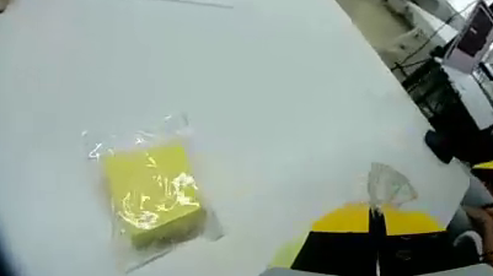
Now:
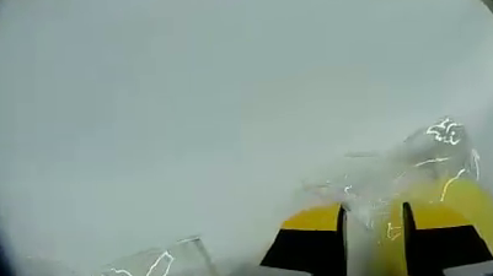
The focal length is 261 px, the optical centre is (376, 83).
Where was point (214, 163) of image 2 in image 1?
[188, 103]
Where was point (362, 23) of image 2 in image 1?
[260, 45]
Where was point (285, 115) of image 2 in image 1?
[219, 87]
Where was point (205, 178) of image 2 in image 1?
[185, 109]
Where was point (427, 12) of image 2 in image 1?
[305, 38]
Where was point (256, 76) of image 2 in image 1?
[205, 69]
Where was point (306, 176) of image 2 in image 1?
[228, 112]
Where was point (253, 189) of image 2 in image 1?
[205, 115]
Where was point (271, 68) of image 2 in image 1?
[212, 65]
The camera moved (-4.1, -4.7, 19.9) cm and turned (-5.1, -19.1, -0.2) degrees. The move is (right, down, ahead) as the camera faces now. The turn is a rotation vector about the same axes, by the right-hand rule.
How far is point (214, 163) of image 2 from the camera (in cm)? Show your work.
Match in image 1: (188, 103)
Lens distortion: too large to triangulate
Depth by eye ≈ 12.0 cm
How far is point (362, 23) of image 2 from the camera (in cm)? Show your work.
Match in image 1: (260, 45)
Lens distortion: too large to triangulate
Depth by eye ≈ 26.6 cm
